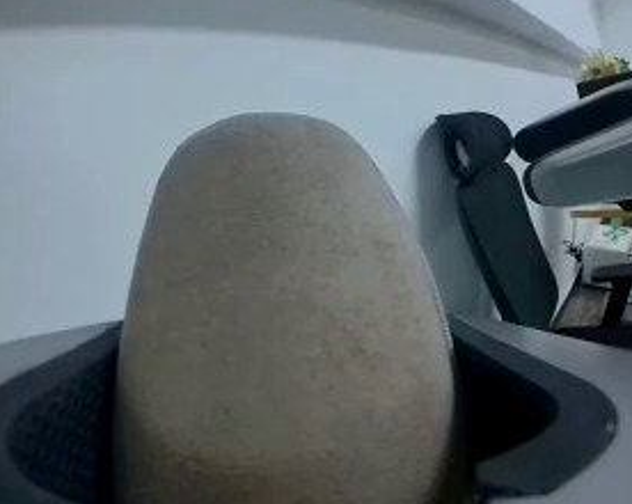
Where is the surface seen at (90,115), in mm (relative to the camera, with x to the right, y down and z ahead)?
(-280, -155, 351)

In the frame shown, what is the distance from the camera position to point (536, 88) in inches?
60.63

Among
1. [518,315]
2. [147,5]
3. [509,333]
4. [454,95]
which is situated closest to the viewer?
[509,333]

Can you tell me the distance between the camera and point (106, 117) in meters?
0.36

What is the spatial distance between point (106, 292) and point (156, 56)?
321mm

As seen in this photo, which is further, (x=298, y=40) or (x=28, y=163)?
(x=298, y=40)

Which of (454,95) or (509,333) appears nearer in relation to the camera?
(509,333)

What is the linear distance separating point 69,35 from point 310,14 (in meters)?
0.44

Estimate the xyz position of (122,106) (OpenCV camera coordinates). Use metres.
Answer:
(-0.250, -0.176, 0.374)

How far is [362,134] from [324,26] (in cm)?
23.3

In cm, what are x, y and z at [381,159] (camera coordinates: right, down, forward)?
(14.0, -19.1, 70.6)

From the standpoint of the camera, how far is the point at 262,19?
0.49 m

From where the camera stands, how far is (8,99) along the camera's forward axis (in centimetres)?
28.6

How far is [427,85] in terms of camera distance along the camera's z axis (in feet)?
2.69

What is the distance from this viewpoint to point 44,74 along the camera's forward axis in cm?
30.6

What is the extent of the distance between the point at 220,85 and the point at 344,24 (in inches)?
13.67

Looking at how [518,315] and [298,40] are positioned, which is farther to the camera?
[518,315]

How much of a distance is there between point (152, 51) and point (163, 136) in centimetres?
12.3

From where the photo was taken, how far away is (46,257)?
0.34 m

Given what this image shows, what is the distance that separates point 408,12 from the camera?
769 mm

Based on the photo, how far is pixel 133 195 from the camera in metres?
0.40

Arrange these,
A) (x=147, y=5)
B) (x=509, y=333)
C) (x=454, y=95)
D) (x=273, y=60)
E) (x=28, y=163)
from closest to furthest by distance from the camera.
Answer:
(x=509, y=333)
(x=28, y=163)
(x=147, y=5)
(x=273, y=60)
(x=454, y=95)

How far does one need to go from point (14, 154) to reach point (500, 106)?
1.44 meters
